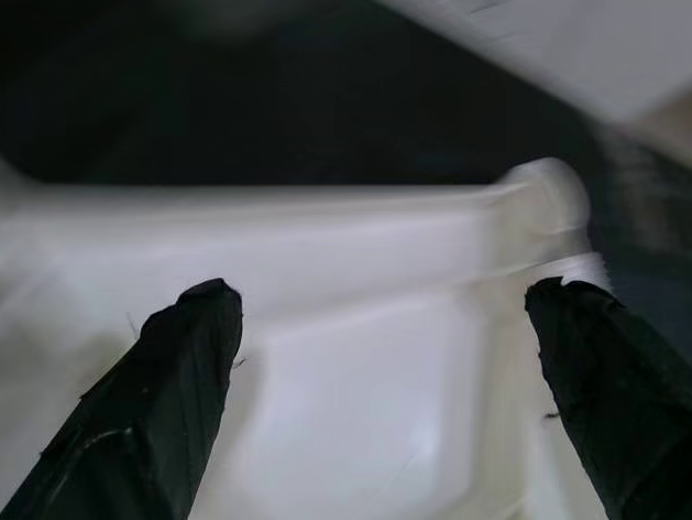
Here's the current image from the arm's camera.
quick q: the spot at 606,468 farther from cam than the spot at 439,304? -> No
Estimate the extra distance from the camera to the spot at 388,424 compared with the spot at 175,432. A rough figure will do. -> Roughly 16 centimeters
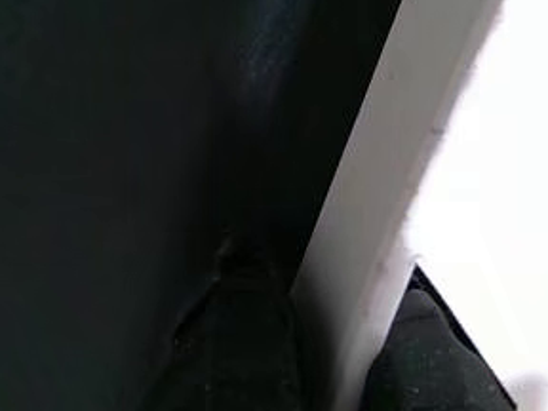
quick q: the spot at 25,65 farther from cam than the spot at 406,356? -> Yes
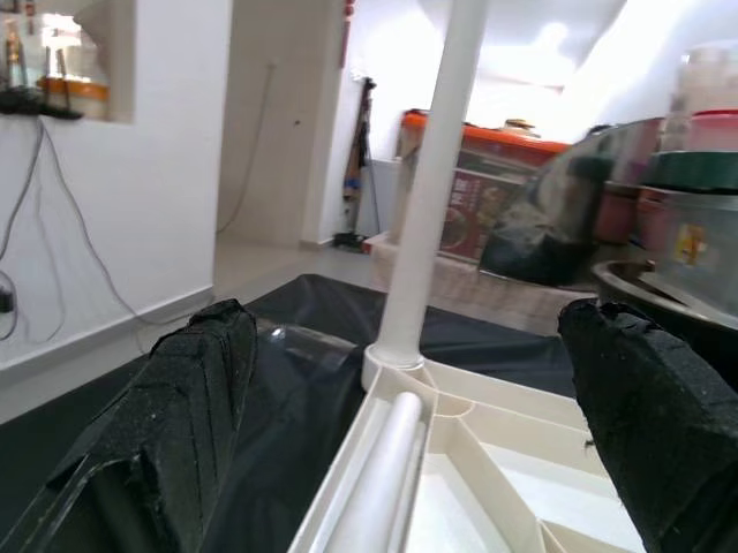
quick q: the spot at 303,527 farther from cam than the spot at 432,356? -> No
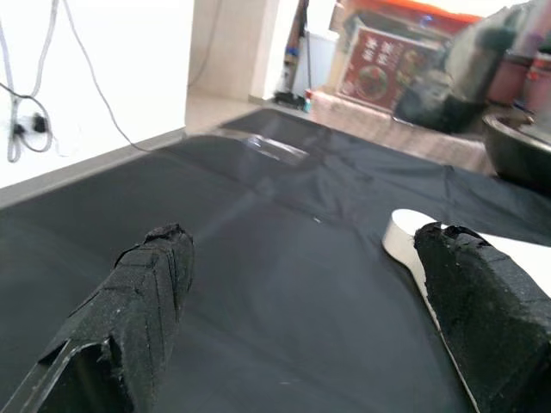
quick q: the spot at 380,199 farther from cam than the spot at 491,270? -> Yes
